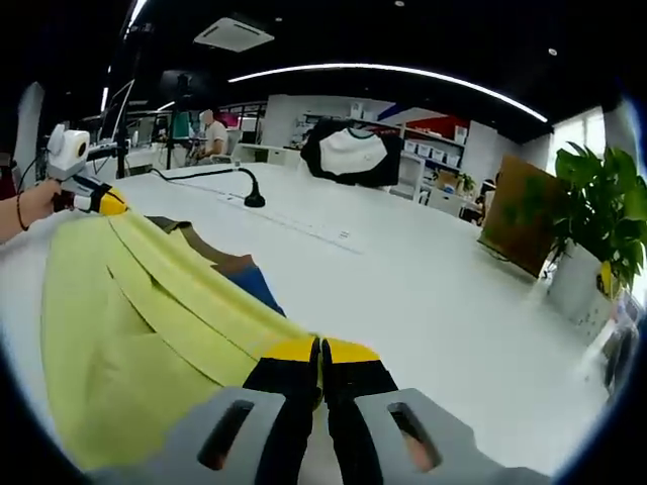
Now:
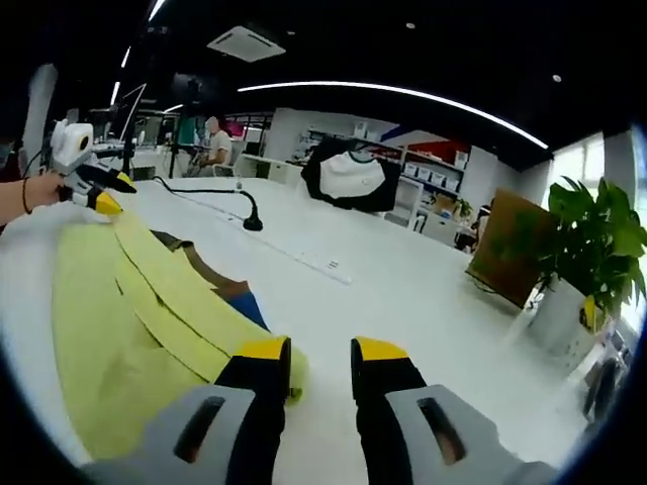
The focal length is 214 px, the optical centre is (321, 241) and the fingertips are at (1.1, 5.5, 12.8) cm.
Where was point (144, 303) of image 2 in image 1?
[136, 288]
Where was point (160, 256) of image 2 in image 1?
[156, 240]
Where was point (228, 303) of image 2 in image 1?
[231, 281]
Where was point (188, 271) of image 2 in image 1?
[186, 251]
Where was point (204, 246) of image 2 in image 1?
[202, 224]
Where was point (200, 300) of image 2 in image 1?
[201, 281]
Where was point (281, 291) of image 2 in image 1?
[289, 263]
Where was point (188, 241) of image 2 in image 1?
[186, 222]
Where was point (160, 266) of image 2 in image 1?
[156, 250]
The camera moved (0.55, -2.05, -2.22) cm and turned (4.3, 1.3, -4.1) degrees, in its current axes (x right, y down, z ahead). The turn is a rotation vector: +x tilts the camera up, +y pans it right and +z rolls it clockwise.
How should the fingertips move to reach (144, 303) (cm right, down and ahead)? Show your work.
In image 1: (136, 288)
Lens distortion: significant, but it mostly cancels in the depth
Without the rotation = (136, 288) rotated by (-4.3, -1.3, 4.1) degrees = (120, 292)
Parallax in x = 120 − 144 = -24 px
Pixels from centre = 120 − 321 = -201 px
Depth = (focal length × move right − pixels from centre × move ahead) ÷ parallax = (214 × 0.55 − (-201) × (-2.22)) ÷ (-24) = (117.7 − 446.22) ÷ (-24) = -328.52 ÷ (-24) = 13.7 cm
Right of the camera ≈ -16.0 cm
Down from the camera ≈ 5.6 cm
From the fingertips = (right, down, depth) − fingertips = (-16.0, 5.6, 13.7) − (1.1, 5.5, 12.8) = (-17.1, 0.1, 0.9) cm
Would the fingertips close on that exact spot? no
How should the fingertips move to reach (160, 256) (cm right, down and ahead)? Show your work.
In image 1: (156, 240)
Lens distortion: too large to triangulate
Estimated depth ≈ 20.6 cm
Right of the camera ≈ -19.6 cm
Down from the camera ≈ 1.8 cm
From the fingertips = (right, down, depth) − fingertips = (-19.6, 1.8, 20.6) − (1.1, 5.5, 12.8) = (-20.7, -3.7, 7.8) cm
Would the fingertips close on that exact spot? no
